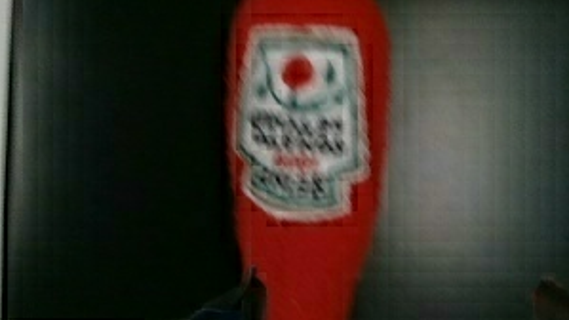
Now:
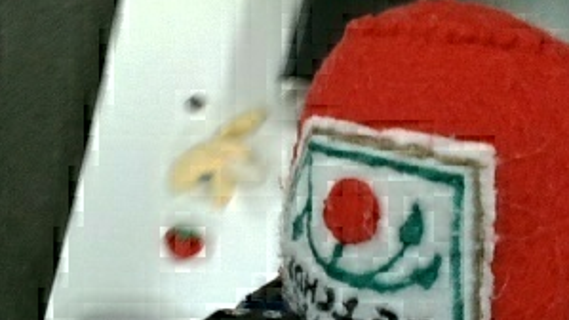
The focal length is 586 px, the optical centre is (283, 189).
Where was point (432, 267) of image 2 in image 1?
moved
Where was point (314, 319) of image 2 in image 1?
moved
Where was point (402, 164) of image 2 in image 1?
moved
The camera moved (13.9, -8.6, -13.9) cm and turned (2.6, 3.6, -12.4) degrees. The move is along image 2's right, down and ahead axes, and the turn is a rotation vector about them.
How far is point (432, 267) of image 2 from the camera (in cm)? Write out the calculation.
In image 1: it moved, so can't triangulate
Depth ≈ 11.0 cm
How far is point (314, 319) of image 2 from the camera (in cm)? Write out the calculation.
In image 1: it moved, so can't triangulate
Depth ≈ 12.3 cm
